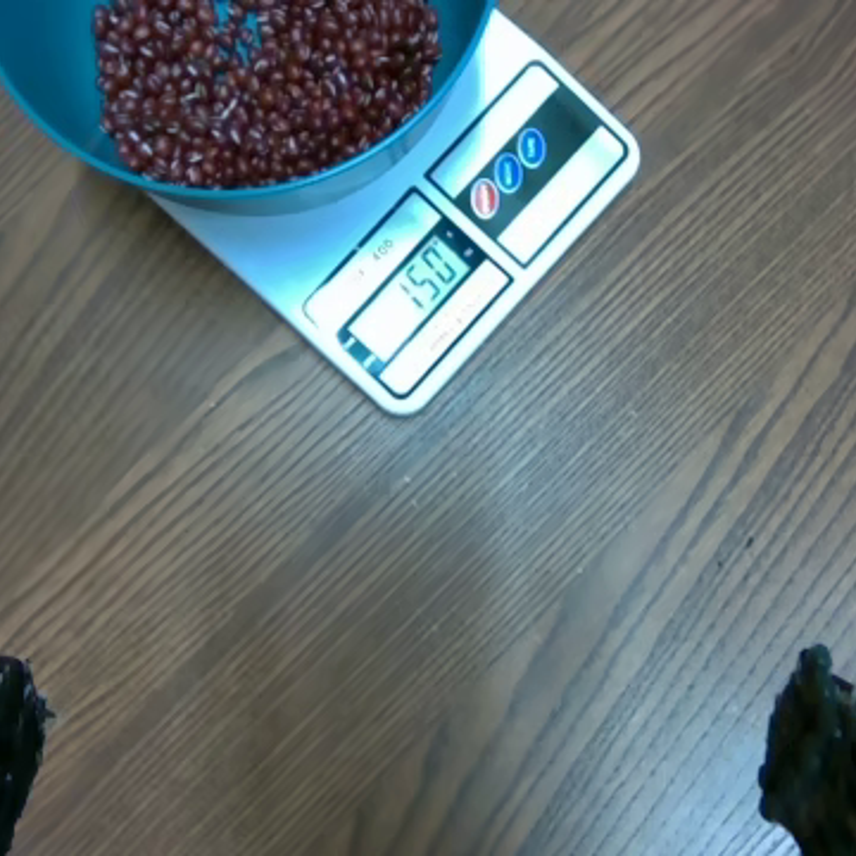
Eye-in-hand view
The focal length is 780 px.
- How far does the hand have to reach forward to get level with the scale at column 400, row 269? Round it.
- Looks like 9 in.
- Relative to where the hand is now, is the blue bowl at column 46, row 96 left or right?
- Left, I think.
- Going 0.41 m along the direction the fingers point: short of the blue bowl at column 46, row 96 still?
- No.
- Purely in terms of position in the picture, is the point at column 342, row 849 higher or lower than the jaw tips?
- The point at column 342, row 849 is lower in the picture.
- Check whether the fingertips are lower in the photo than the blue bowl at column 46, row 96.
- Yes.
